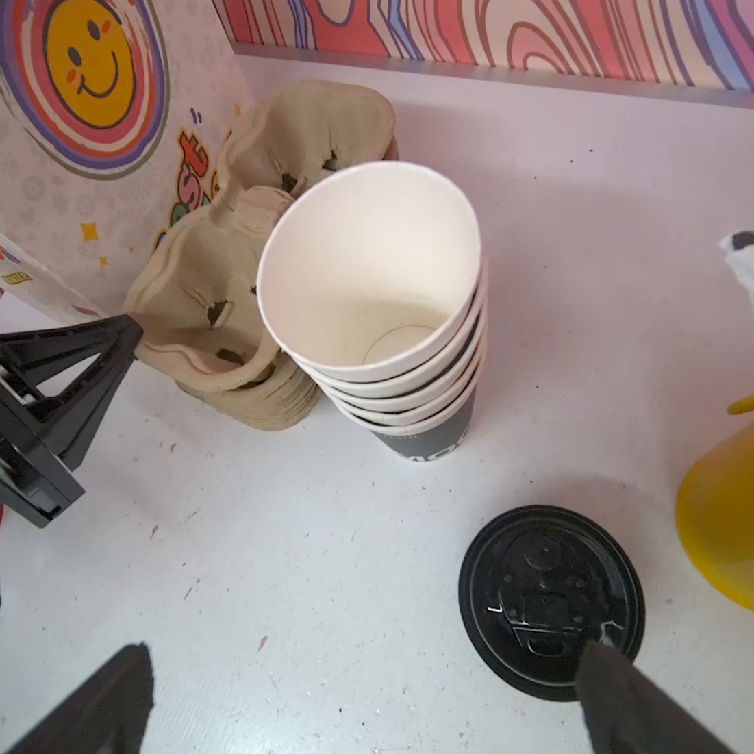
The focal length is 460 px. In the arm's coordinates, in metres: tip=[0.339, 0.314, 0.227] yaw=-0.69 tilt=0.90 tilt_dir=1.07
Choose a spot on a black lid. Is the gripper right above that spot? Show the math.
Black lid: pixel (548, 577)
Going straight down, the gripper lands at: (447, 642)
Gap right in the image ≈ 0.061 m
Gap up in the image ≈ 0.032 m
Image right, in the arm's axes = (cos(yaw), sin(yaw)) = (cos(-0.69), sin(-0.69)) = (0.771, -0.637)
Image up, in the arm's axes = (-sin(yaw), cos(yaw)) = (0.637, 0.771)
Move = gap right × image right + gap up × image up = 0.061 × (0.771, -0.637) + 0.032 × (0.637, 0.771) = (0.067, -0.014) m
Target = tip + move = (0.339, 0.314) + (0.067, -0.014) = (0.406, 0.300) m
Distance to move = √(0.067² + (-0.014)²) = 0.068 m
Lined up (within 0.02 m)? 0.068 ≥ 0.02, so no
